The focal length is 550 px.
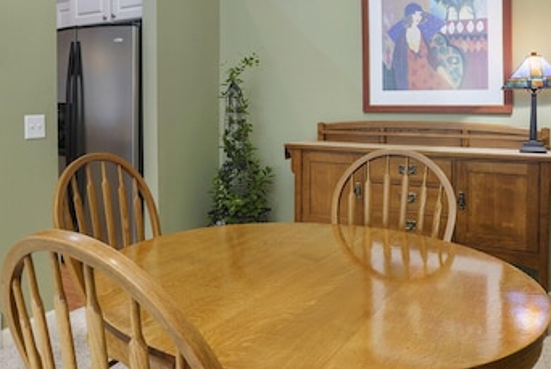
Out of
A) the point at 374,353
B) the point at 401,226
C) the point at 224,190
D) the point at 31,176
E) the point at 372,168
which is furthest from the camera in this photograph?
the point at 224,190

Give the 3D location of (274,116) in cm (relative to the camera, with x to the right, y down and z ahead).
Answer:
(-1, -50, 396)

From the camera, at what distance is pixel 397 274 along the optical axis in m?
1.52

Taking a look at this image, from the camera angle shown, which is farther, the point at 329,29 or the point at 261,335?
the point at 329,29

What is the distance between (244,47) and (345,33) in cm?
77

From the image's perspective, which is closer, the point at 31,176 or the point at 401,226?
the point at 401,226

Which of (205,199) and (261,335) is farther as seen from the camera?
(205,199)

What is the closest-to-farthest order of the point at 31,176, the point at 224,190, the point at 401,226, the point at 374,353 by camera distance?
the point at 374,353, the point at 401,226, the point at 31,176, the point at 224,190

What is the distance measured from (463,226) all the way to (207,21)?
7.31ft

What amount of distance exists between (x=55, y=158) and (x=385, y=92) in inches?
81.6

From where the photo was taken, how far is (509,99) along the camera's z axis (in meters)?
3.28

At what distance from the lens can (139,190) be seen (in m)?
2.09

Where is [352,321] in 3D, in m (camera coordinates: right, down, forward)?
(0.15, 0.28, 1.21)

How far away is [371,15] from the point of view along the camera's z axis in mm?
3535

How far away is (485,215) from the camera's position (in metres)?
2.97

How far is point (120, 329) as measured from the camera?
1092 mm

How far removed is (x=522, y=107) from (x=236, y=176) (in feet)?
6.10

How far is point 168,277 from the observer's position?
4.74 ft

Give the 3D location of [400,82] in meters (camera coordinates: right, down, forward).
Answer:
(0.78, -0.65, 3.52)

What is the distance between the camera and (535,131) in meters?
3.04

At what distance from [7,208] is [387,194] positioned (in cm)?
181

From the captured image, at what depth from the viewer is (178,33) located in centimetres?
363

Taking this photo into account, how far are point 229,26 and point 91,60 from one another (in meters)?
1.07
